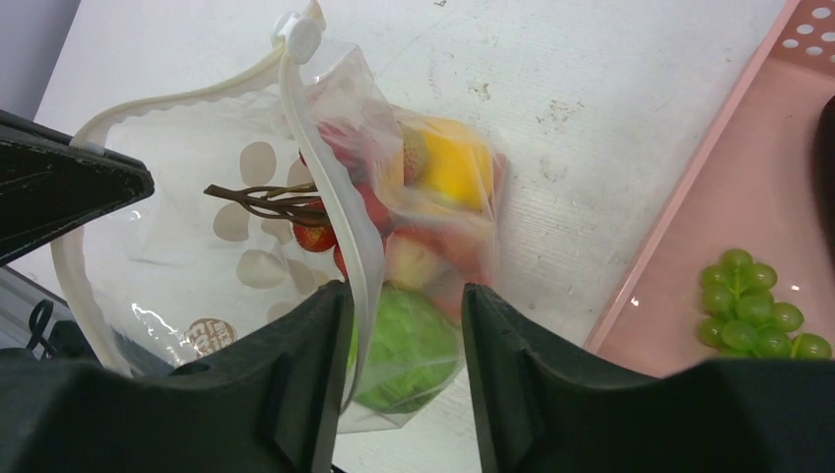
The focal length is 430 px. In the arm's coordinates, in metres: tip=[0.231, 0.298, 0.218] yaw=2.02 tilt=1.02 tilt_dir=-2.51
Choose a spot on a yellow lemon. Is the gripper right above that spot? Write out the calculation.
Yellow lemon: pixel (456, 174)
Where the gripper would land: (481, 288)
Error right in the picture: about -0.003 m
Error up in the picture: about 0.070 m
Picture right, in the arm's axes = (cos(yaw), sin(yaw)) = (cos(2.02), sin(2.02)) = (-0.434, 0.901)
Picture up, in the arm's axes = (-sin(yaw), cos(yaw)) = (-0.901, -0.434)
Move = error right * picture right + error up * picture up = -0.003 * (-0.434, 0.901) + 0.070 * (-0.901, -0.434) = (-0.062, -0.033) m
Goal = tip + move = (0.231, 0.298) + (-0.062, -0.033) = (0.169, 0.265) m
Distance to move = sqrt((-0.062)^2 + (-0.033)^2) = 0.070 m
Lined up (within 0.02 m)? 0.070 >= 0.02, so no
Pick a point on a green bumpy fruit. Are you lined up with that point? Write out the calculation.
Green bumpy fruit: pixel (416, 347)
Where the gripper would land: (481, 288)
Error right in the picture: about -0.018 m
Error up in the picture: about -0.030 m
Picture right, in the arm's axes = (cos(yaw), sin(yaw)) = (cos(2.02), sin(2.02)) = (-0.434, 0.901)
Picture up, in the arm's axes = (-sin(yaw), cos(yaw)) = (-0.901, -0.434)
Move = error right * picture right + error up * picture up = -0.018 * (-0.434, 0.901) + (-0.030) * (-0.901, -0.434) = (0.035, -0.003) m
Goal = tip + move = (0.231, 0.298) + (0.035, -0.003) = (0.266, 0.295) m
Distance to move = sqrt(0.035^2 + (-0.003)^2) = 0.035 m
Lined up (within 0.02 m)? 0.035 >= 0.02, so no
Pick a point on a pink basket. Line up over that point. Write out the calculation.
Pink basket: pixel (740, 204)
Where the gripper would land: (481, 288)
Error right in the picture: about 0.188 m
Error up in the picture: about 0.059 m
Picture right, in the arm's axes = (cos(yaw), sin(yaw)) = (cos(2.02), sin(2.02)) = (-0.434, 0.901)
Picture up, in the arm's axes = (-sin(yaw), cos(yaw)) = (-0.901, -0.434)
Move = error right * picture right + error up * picture up = 0.188 * (-0.434, 0.901) + 0.059 * (-0.901, -0.434) = (-0.135, 0.144) m
Goal = tip + move = (0.231, 0.298) + (-0.135, 0.144) = (0.096, 0.442) m
Distance to move = sqrt((-0.135)^2 + 0.144^2) = 0.197 m
Lined up before moving (within 0.02 m)? 0.197 >= 0.02, so no
